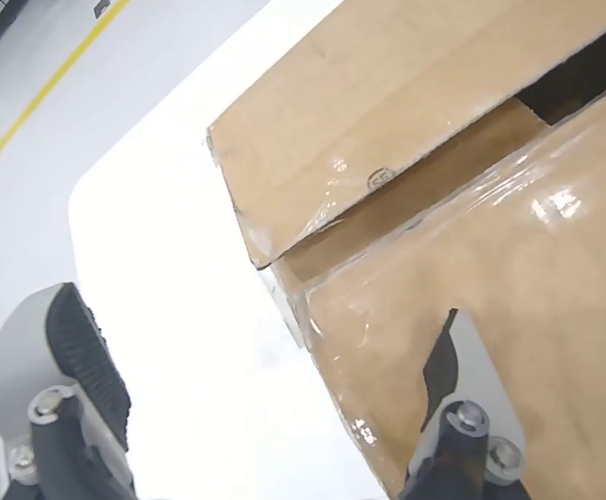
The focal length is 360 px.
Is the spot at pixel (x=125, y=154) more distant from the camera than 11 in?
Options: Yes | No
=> Yes
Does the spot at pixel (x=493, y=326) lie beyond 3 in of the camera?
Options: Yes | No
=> Yes
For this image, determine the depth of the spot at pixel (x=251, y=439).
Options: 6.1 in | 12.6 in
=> 12.6 in
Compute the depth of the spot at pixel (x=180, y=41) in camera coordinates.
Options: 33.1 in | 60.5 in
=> 60.5 in
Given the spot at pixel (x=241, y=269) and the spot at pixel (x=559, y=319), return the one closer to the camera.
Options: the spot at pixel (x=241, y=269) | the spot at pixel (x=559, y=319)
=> the spot at pixel (x=559, y=319)
